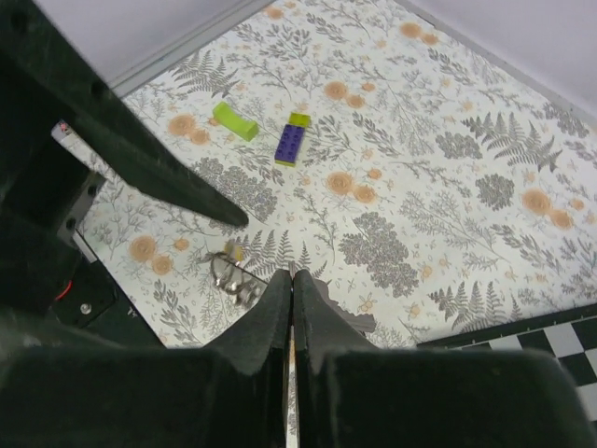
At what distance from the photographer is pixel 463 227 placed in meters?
0.579

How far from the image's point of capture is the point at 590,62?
24.36 inches

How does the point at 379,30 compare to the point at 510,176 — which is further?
the point at 379,30

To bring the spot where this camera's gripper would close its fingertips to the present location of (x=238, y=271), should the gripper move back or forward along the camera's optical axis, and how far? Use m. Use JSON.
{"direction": "forward", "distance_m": 0.409}

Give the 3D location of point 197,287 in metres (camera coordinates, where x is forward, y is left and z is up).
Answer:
(0.550, 0.139, -0.086)

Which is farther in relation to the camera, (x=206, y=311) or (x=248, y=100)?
(x=248, y=100)

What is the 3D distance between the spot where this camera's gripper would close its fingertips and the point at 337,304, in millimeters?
400

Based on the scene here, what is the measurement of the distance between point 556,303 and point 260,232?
40.9 cm

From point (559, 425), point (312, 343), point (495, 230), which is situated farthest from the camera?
point (495, 230)

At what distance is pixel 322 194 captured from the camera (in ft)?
1.990

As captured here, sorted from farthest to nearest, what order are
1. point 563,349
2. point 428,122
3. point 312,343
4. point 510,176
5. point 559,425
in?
point 428,122 → point 510,176 → point 563,349 → point 312,343 → point 559,425

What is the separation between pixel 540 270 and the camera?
54.9cm

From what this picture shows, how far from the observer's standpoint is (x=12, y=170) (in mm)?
160

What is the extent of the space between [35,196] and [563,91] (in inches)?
30.64

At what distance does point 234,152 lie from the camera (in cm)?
64.3

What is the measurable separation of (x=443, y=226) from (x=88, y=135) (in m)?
0.510

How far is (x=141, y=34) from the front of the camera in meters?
0.756

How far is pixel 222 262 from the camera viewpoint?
565mm

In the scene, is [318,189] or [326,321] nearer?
[326,321]

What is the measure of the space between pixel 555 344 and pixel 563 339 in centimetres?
1.4

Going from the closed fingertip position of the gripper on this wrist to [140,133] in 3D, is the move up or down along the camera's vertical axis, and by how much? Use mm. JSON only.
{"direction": "up", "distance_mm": 57}

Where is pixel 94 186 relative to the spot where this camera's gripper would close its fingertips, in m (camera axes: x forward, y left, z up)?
(0.055, 0.102, 0.039)

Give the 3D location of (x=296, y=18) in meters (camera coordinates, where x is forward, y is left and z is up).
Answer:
(0.771, 0.005, 0.393)

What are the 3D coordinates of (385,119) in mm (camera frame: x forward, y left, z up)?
(663, -143, 170)

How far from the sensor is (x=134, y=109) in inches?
27.04

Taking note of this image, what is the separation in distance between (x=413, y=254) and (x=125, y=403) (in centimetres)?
56.1

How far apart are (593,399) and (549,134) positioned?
39.6 centimetres
